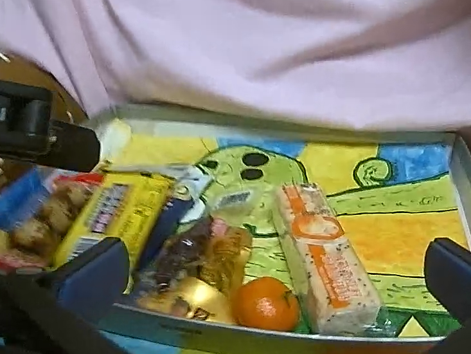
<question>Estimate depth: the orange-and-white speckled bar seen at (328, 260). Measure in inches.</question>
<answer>10.7</answer>
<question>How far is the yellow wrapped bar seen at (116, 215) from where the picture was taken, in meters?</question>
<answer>0.298</answer>
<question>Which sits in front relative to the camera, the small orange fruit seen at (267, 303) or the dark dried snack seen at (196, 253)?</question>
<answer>small orange fruit</answer>
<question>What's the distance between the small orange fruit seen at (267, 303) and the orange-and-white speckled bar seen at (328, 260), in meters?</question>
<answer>0.048</answer>
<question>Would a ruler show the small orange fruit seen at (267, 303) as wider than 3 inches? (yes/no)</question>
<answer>no</answer>
